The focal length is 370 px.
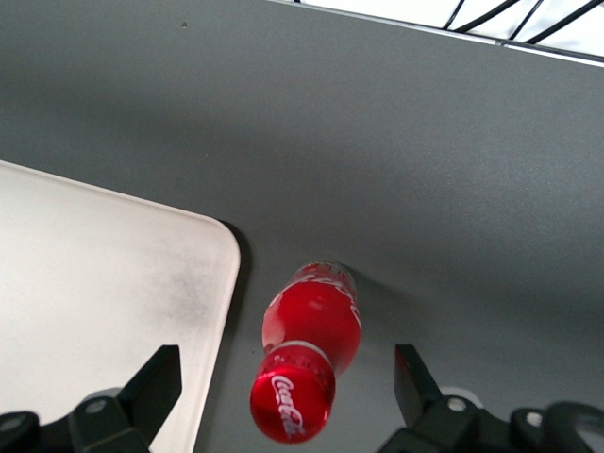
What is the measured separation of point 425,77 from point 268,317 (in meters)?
0.218

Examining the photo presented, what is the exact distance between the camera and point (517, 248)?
0.276 m

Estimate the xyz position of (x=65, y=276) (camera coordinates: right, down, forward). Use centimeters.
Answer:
(-20.5, 4.3, 30.7)

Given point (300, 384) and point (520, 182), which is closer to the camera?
point (300, 384)

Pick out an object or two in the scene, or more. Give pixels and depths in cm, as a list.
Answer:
- bottle [311,350]: 13.4 cm
- tray [85,283]: 30.5 cm

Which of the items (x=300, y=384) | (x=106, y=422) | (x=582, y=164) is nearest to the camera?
(x=106, y=422)

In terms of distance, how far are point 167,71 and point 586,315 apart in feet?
1.248

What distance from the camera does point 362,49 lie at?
0.281 meters

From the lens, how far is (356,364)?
0.945 ft

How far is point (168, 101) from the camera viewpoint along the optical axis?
0.296 m

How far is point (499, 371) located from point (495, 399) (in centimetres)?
2.3

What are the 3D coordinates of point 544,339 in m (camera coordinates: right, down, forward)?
(0.182, 0.086, 0.276)

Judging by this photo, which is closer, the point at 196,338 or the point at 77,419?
the point at 77,419

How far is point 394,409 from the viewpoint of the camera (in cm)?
28.6

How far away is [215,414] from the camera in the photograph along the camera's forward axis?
299 mm

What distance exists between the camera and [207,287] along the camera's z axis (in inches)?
11.68

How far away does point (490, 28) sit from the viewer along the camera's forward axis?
27.4cm

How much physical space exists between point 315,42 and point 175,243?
196 mm
